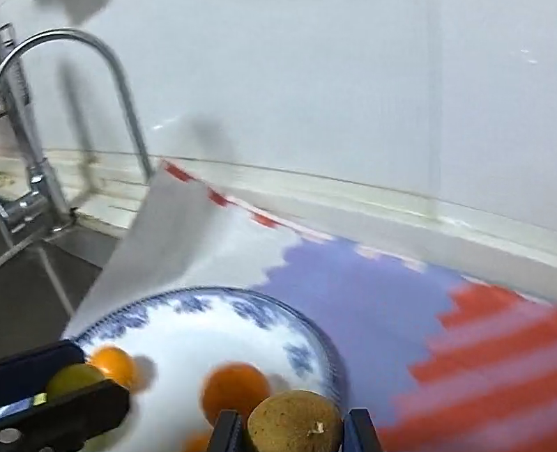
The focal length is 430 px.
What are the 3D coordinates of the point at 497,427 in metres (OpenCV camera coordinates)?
(0.130, 0.114, 0.209)

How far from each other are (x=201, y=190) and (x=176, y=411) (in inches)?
8.20

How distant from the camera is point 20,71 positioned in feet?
2.042

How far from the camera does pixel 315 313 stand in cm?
31.9

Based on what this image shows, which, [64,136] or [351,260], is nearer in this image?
[351,260]

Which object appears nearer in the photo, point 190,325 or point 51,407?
point 51,407

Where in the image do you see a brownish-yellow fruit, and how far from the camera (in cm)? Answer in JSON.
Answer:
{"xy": [293, 437], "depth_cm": 10.2}

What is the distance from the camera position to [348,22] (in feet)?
0.961

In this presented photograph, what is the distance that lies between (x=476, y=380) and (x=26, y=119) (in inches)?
23.01

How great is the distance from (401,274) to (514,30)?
20.8 cm

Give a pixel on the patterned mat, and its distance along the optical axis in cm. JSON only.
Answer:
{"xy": [530, 356], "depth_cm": 25.0}

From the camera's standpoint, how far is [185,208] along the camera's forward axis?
39.1 cm

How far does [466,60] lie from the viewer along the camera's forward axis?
0.256 meters

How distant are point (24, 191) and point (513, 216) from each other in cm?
81.4

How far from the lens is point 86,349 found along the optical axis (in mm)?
305

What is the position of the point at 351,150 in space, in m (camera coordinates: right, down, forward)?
(0.060, -0.064, 0.351)

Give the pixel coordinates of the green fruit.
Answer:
(71,379)

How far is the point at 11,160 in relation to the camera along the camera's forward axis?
2.746 feet

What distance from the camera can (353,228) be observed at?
0.371 metres

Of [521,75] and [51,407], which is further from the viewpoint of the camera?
[521,75]
